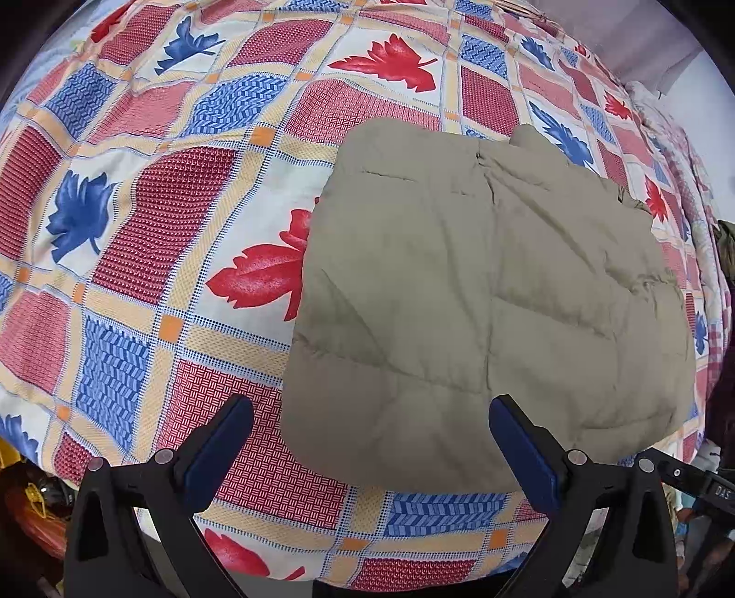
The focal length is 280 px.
Prompt: What is the distance between the camera and point (469, 507)?
Response: 16.9 cm

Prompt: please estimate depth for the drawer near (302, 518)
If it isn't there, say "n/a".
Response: n/a

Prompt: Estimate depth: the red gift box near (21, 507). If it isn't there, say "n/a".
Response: n/a

Prompt: distance camera point (540, 408)
Response: 13.9 cm

Prompt: For this image, determine the depth of the bedspread near (152, 239). If it isn't there, say "n/a".
Response: 17.5 cm

Prompt: What's the distance from my viewpoint to the khaki quilted jacket near (483, 295)? If it isn't there, say "n/a".
Response: 15.4 cm

